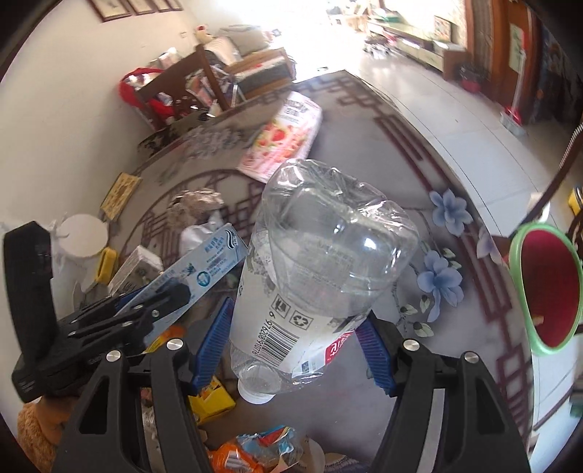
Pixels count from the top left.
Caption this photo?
Gripper above a cluttered table
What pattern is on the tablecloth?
The dark tablecloth has blue flowers printed on it.
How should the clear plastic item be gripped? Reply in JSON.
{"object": "clear plastic item", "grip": "gentle, from both sides", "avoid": "squeezing hard"}
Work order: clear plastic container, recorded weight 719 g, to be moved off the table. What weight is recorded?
The recorded weight is 719 g.
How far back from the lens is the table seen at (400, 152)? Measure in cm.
approximately 28.0 cm
